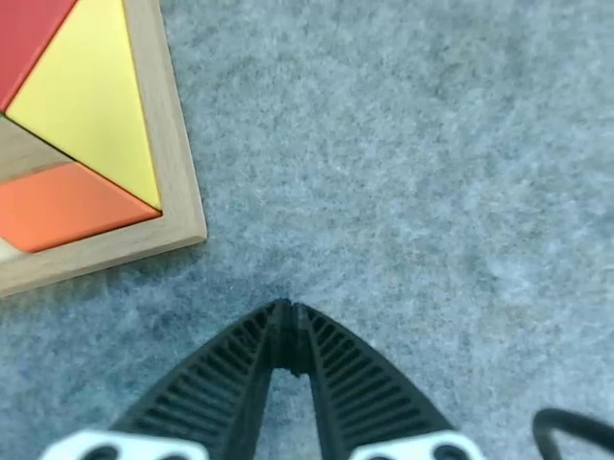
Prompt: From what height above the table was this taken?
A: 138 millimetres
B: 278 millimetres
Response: A: 138 millimetres

